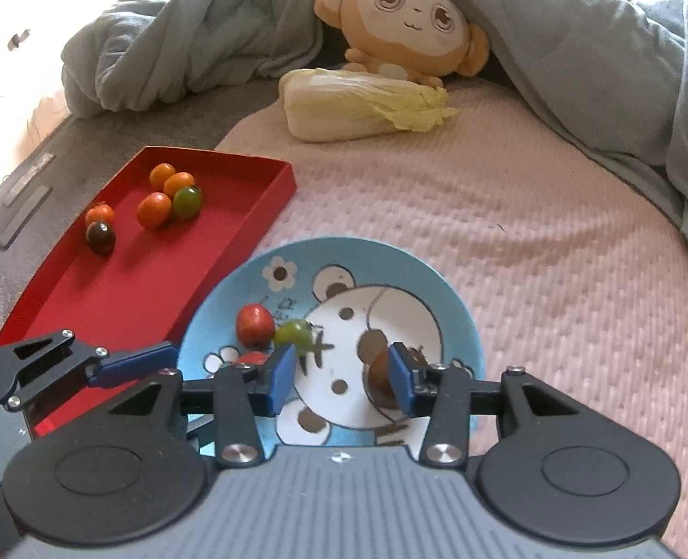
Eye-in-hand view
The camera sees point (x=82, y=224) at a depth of 32.5 centimeters.
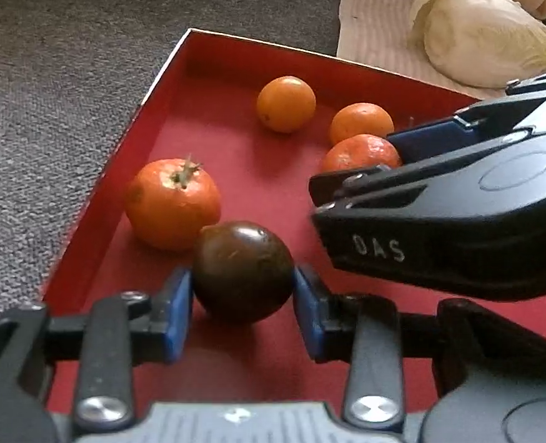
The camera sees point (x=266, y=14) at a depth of 35.7 centimeters.
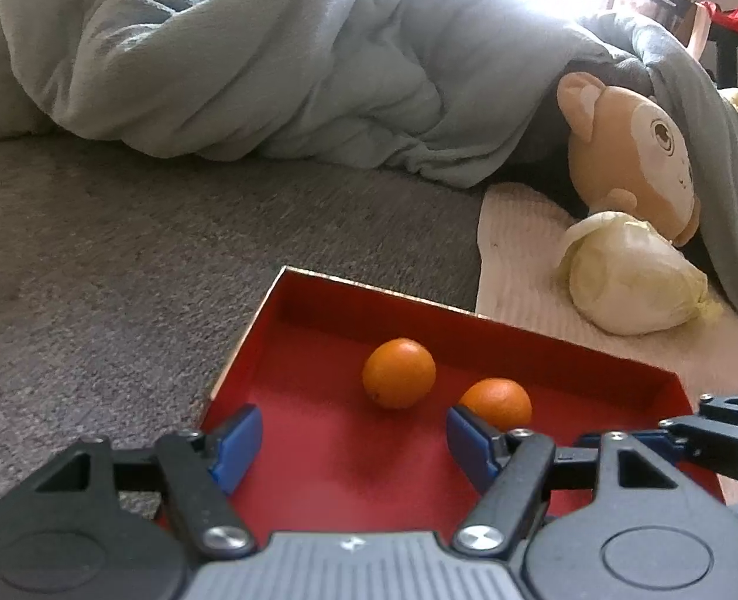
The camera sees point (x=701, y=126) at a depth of 36.1 centimeters.
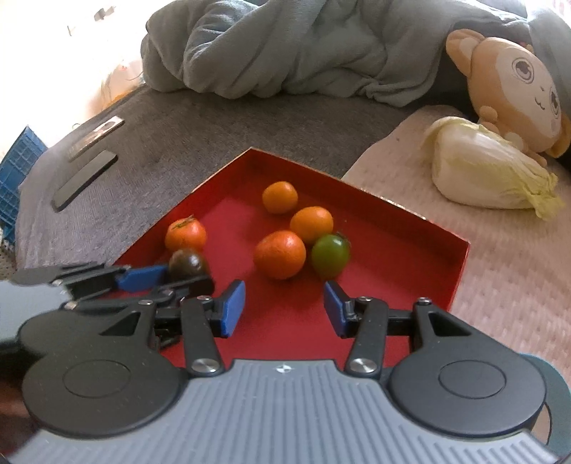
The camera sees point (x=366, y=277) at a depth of 20.4 centimeters.
